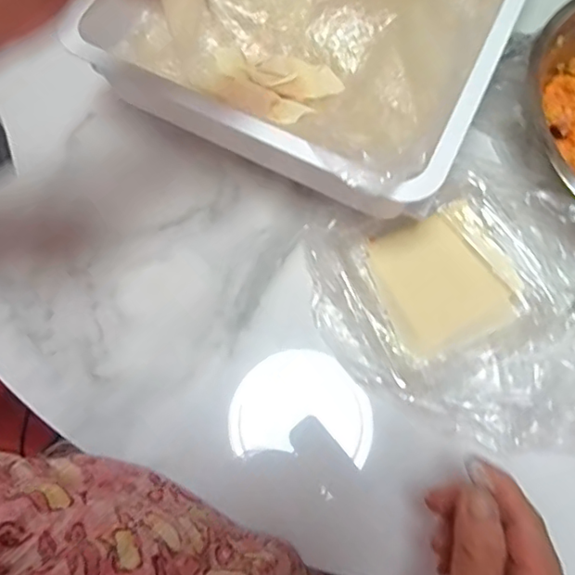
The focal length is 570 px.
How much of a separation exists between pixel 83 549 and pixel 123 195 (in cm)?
27.6

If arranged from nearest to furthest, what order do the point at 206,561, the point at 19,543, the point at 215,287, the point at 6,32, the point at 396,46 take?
the point at 6,32 < the point at 19,543 < the point at 206,561 < the point at 396,46 < the point at 215,287

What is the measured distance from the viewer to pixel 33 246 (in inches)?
17.66

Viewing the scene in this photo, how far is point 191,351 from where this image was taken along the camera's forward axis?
42.2 cm

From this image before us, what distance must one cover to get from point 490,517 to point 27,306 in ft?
1.12

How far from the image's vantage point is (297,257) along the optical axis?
435mm

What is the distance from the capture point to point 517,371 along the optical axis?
406 millimetres

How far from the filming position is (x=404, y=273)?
428mm

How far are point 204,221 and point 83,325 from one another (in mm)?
118

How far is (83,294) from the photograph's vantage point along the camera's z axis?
438 millimetres

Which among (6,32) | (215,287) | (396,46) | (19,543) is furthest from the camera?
(215,287)

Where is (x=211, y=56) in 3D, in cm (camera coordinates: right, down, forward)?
(-6.0, -18.3, 42.3)

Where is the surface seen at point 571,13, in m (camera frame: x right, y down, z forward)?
(0.217, -0.208, 0.401)

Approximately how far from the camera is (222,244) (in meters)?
0.44

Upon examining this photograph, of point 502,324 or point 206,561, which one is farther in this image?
point 502,324

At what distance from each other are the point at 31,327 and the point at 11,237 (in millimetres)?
75

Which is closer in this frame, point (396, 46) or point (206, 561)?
point (206, 561)

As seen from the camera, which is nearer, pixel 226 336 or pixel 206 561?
pixel 206 561

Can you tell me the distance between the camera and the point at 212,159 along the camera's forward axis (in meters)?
0.46

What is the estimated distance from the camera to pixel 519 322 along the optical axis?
41.2 cm

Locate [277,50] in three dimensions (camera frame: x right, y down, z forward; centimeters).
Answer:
(-0.8, -18.5, 41.8)

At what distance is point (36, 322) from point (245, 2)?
0.29 metres

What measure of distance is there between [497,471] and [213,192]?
0.28m
